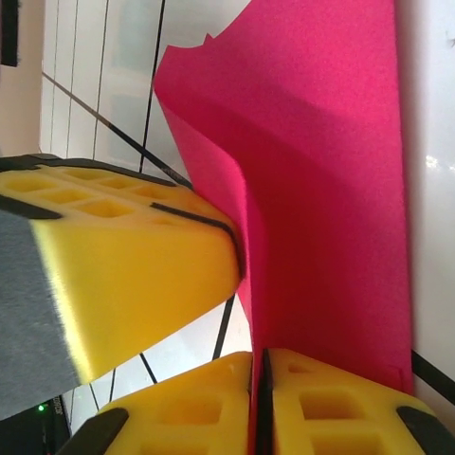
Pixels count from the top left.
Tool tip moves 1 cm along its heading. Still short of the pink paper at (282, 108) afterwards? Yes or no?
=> yes
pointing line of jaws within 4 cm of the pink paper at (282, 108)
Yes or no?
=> no
